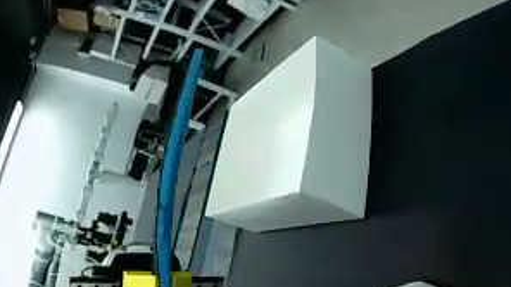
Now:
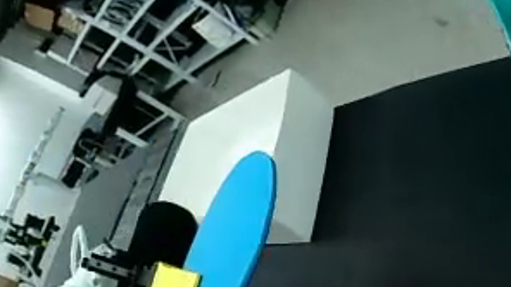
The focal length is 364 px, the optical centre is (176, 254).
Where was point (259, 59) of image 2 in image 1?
[301, 25]
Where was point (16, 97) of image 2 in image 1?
[68, 100]
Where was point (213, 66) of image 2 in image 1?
[257, 38]
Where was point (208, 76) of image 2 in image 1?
[254, 50]
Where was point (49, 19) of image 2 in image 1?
[83, 20]
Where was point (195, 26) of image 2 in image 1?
[230, 2]
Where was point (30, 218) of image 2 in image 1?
[102, 216]
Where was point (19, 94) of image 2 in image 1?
[70, 96]
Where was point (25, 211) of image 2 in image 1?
[96, 210]
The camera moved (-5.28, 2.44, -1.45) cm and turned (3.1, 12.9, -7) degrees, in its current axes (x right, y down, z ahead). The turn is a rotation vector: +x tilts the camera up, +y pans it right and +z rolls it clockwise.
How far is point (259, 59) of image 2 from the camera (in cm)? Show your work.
Same point in image 1: (301, 25)
Lens distortion: too large to triangulate
Estimated depth ≈ 283.5 cm
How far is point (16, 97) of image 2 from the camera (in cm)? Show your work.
Same point in image 1: (68, 100)
Lens distortion: too large to triangulate
Estimated depth ≈ 432.8 cm
